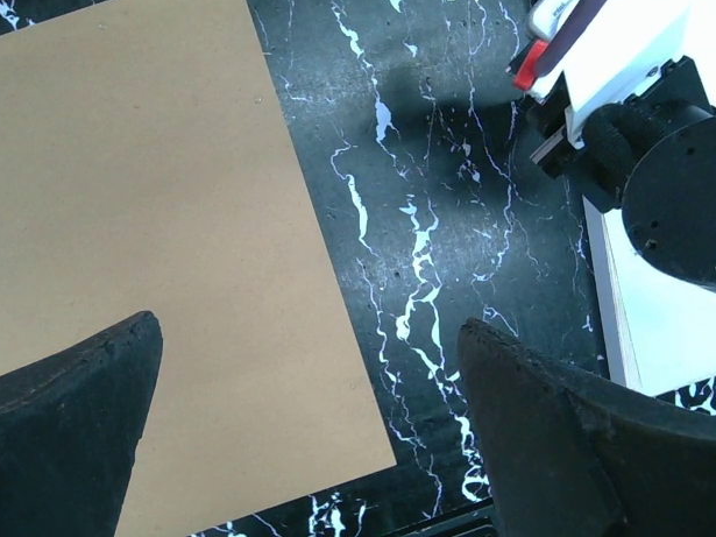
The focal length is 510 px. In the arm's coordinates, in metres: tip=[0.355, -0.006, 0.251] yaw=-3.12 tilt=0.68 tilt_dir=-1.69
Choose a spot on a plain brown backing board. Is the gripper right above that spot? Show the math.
Plain brown backing board: pixel (89, 211)
Where the gripper would land: (275, 222)
Gap right in the picture ≈ -0.134 m
Gap up in the picture ≈ 0.009 m
Picture right, in the arm's axes = (cos(yaw), sin(yaw)) = (cos(-3.12), sin(-3.12)) = (-1.000, -0.022)
Picture up, in the arm's axes = (-sin(yaw), cos(yaw)) = (0.022, -1.000)
Move = gap right × picture right + gap up × picture up = -0.134 × (-1.000, -0.022) + 0.009 × (0.022, -1.000) = (0.134, -0.006) m
Goal = tip + move = (0.355, -0.006) + (0.134, -0.006) = (0.489, -0.012) m
Distance to move = √(0.134² + (-0.006)²) = 0.134 m
Lined up (within 0.02 m)? 0.134 ≥ 0.02, so no
